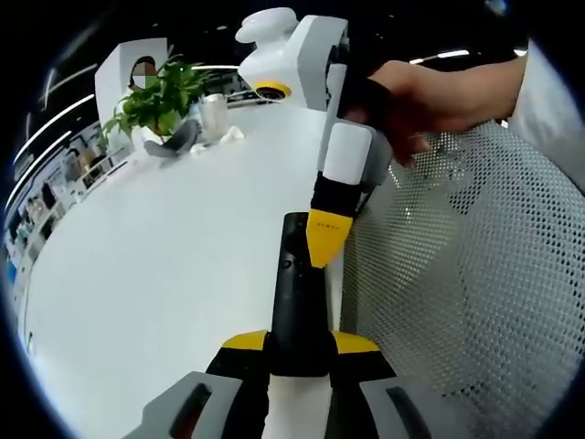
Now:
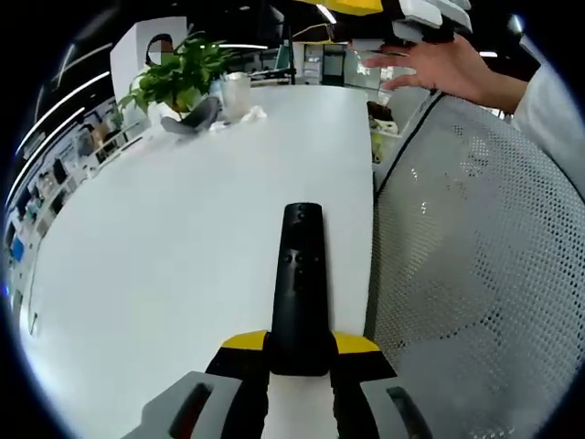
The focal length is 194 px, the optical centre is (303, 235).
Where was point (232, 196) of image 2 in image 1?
[214, 213]
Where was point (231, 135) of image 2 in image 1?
[212, 157]
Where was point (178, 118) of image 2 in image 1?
[160, 142]
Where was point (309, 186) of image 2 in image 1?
[286, 198]
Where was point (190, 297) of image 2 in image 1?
[177, 308]
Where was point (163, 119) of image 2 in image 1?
[146, 143]
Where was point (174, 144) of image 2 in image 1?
[158, 168]
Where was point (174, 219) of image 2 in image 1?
[160, 237]
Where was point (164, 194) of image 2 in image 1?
[149, 215]
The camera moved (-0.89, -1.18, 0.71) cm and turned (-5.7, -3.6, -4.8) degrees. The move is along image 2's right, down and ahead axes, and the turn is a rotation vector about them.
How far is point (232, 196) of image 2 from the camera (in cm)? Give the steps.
In image 1: (214, 213)
Lens distortion: too large to triangulate
Estimated depth ≈ 22.0 cm
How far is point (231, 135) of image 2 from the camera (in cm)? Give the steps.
In image 1: (212, 157)
Lens distortion: too large to triangulate
Estimated depth ≈ 36.1 cm
